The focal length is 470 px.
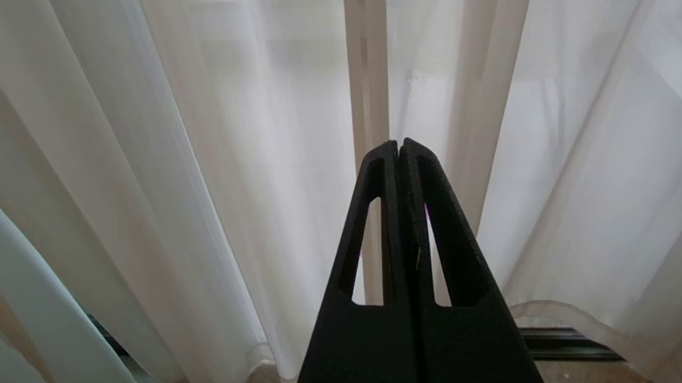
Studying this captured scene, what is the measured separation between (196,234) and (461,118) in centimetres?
41.8

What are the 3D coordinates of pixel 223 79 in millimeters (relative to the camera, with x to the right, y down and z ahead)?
(-134, -128, 535)

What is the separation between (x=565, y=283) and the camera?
0.796 m

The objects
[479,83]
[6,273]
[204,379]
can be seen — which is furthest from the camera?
[204,379]

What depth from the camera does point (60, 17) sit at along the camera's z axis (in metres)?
0.468

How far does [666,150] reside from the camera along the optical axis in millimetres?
606

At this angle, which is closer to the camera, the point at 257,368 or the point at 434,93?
the point at 434,93

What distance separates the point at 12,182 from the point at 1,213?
0.149ft

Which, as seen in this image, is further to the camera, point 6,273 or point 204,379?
point 204,379

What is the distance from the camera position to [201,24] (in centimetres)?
49.2

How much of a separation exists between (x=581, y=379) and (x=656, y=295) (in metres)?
0.247

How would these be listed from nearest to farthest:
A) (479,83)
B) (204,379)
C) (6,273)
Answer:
(479,83) → (6,273) → (204,379)

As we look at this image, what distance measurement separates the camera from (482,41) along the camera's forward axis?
1.384 feet

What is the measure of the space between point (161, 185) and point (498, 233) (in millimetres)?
492

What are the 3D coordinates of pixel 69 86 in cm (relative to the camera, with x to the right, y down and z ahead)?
(-29.3, -11.4, 50.9)

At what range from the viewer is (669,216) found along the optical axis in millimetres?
669

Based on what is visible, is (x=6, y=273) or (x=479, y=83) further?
(x=6, y=273)

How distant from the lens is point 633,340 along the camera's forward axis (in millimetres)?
815

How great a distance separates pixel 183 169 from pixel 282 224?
0.162 metres

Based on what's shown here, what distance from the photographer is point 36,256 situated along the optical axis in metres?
0.657

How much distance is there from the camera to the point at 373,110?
481 millimetres

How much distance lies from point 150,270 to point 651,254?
76.3 cm

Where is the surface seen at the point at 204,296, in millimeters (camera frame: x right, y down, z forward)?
(-217, 167, 757)
